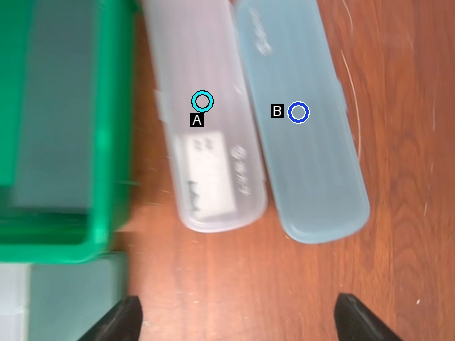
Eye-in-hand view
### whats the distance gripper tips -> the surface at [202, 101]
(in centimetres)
16.5cm

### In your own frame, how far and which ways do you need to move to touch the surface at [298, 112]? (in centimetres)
right: 5.0cm, then up: 4.6cm, then forward: 15.2cm

